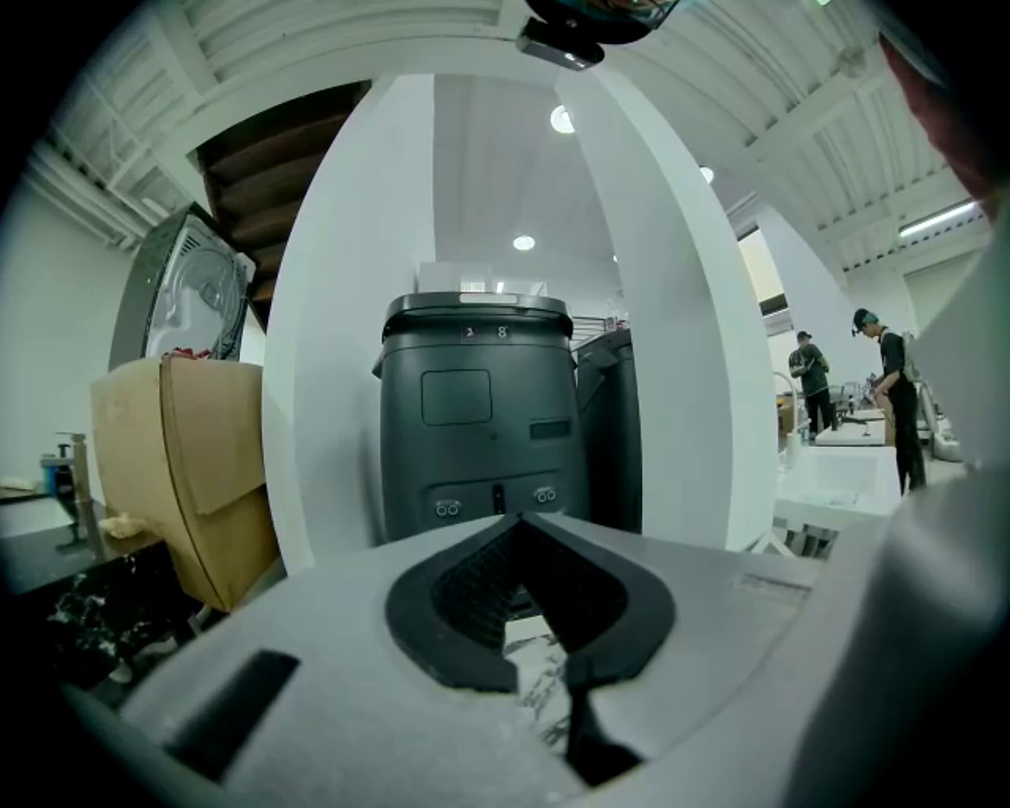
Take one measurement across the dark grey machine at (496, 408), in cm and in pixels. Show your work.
Real size: about 48.9 cm
Edges: (381, 419), (574, 401)
Size in the image = sqrt((574 - 381)^2 + (419 - 401)^2) = 194 px
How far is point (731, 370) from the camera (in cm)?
31.2
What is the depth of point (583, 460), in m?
0.622
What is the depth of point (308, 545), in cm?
36.1
